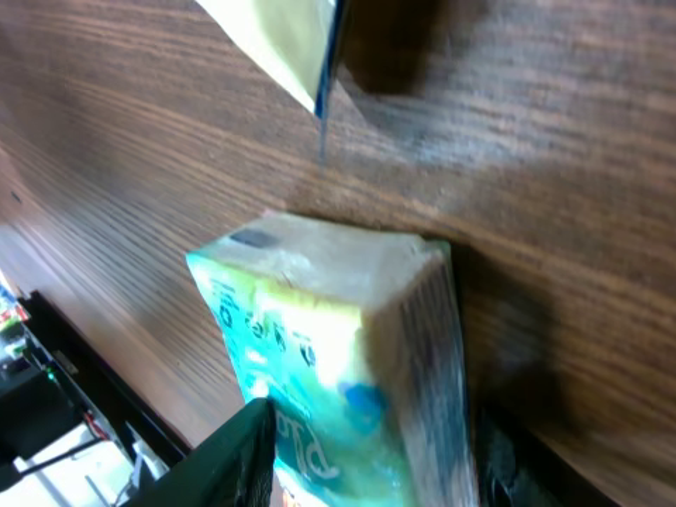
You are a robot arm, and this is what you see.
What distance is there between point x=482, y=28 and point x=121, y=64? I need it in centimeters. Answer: Close to 11.2 centimeters.
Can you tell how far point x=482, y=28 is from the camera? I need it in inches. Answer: The depth is 2.3 inches.
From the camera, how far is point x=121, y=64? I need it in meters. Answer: Maybe 0.133 meters.
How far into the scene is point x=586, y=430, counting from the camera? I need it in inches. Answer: Depth: 3.0 inches.
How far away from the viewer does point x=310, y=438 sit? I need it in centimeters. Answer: About 8.3 centimeters from the camera.
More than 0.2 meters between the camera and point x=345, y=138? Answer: No
